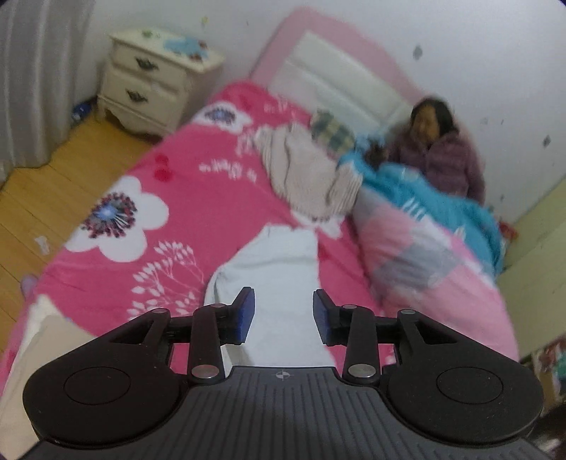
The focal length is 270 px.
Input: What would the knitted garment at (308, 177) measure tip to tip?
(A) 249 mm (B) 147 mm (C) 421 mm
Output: C
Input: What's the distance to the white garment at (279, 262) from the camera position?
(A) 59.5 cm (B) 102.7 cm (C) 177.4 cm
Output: A
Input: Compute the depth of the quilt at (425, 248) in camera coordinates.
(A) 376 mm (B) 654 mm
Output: B
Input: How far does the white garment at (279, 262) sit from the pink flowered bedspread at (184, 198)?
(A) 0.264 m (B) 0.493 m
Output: A
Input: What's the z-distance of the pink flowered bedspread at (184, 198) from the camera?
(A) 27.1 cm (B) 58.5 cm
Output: B
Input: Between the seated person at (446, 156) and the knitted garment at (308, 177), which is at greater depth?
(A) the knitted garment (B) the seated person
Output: B
